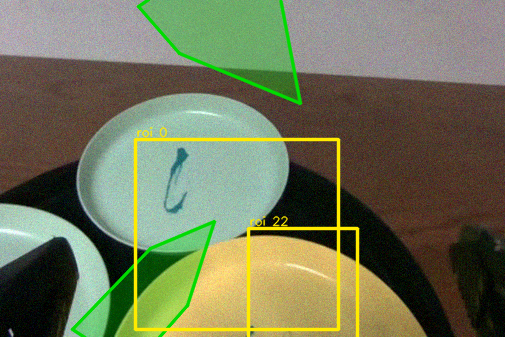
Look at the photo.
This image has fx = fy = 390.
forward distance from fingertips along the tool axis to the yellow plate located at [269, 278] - 5.0 in
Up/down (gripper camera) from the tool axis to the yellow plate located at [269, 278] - down
